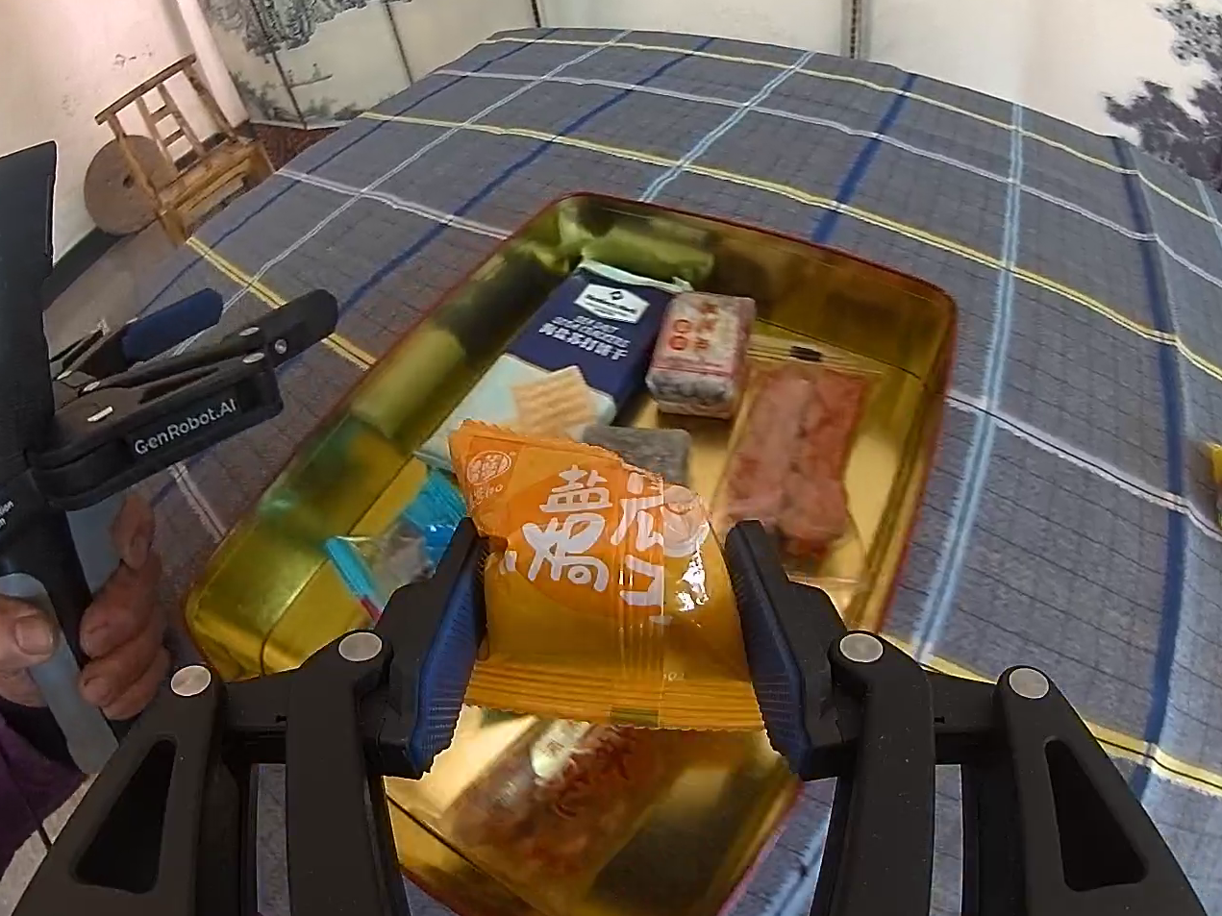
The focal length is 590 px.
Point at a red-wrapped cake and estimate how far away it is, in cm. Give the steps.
Position in the image: (702, 353)
Opposite edges: (655, 346), (743, 361)
Apparent size = √((743 - 655)² + (361 - 346)²) = 89 px
Physical size ≈ 3.3 cm
Distance from the camera = focal length · physical size / apparent size = 590 · 3.3 / 89 = 21.9 cm
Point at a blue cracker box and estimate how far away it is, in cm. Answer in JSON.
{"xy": [591, 343], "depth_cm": 23.7}
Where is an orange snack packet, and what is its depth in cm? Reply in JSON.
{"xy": [596, 574], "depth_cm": 9.5}
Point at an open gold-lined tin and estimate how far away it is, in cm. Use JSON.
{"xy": [933, 343], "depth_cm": 19.9}
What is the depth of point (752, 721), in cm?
9.6
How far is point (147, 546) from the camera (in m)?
0.17
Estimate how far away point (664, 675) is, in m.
0.10
